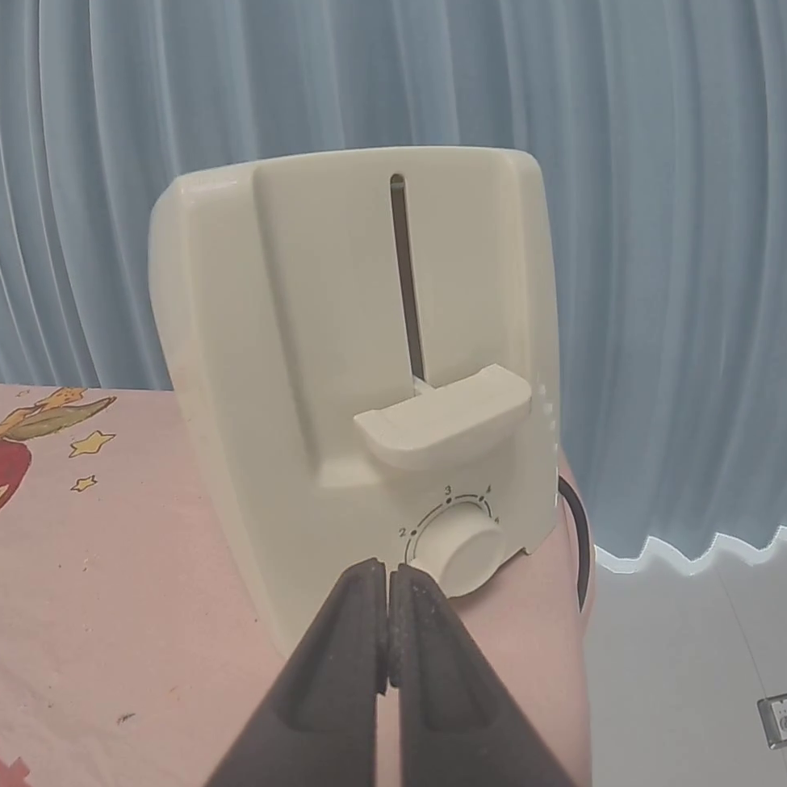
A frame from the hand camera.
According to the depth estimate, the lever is 4 in from the camera.
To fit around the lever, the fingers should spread 1 in.
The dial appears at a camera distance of 5 in.
